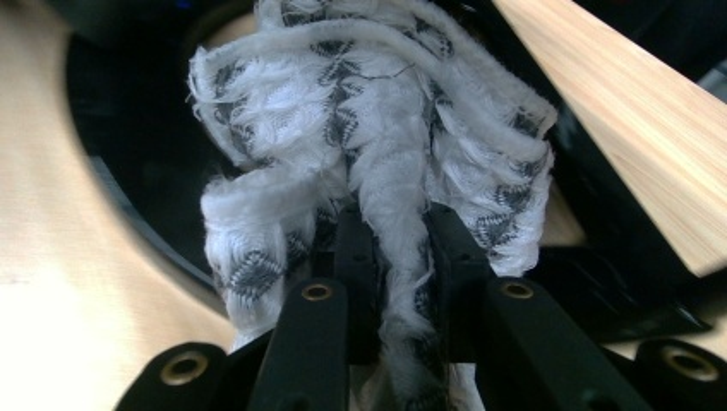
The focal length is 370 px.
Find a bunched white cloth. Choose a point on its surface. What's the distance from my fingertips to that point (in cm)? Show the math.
Where the fingertips would meet: at (392, 227), depth ≈ 11.2 cm
Bunched white cloth: at (369, 144), depth ≈ 9.3 cm
Ahead = object depth − fingertip depth = 9.3 − 11.2 = -1.9 cm
Right of the fingertips ≈ -0.7 cm
Down from the fingertips ≈ -2.2 cm
Total distance = √(ahead² + right² + down²) = √((-1.9)² + (-0.7)² + (-2.2)²) = 3.0 cm
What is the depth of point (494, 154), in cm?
9.9
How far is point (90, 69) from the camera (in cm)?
15.1
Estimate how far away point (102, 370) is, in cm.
9.2
